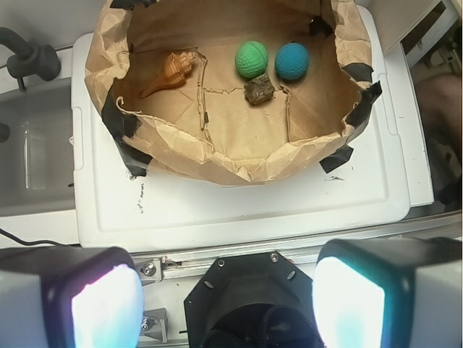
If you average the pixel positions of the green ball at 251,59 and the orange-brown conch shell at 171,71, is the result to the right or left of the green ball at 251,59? Left
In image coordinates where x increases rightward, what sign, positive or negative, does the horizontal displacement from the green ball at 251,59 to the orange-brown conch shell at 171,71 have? Negative
